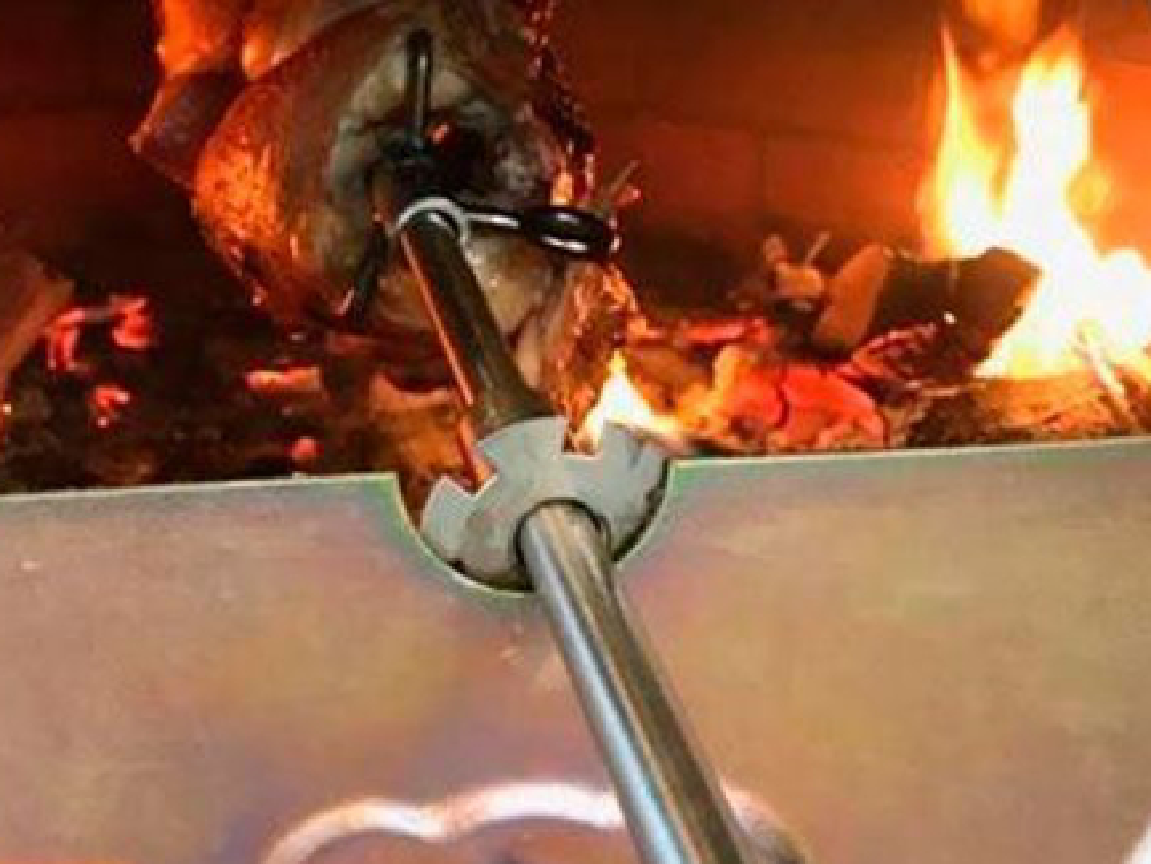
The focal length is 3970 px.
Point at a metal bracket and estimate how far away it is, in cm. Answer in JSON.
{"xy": [540, 482], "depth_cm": 110.2}
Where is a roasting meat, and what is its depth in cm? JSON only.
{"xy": [333, 75], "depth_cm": 143.3}
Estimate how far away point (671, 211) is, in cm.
173.8
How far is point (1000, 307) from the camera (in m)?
1.607
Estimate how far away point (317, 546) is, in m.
1.133
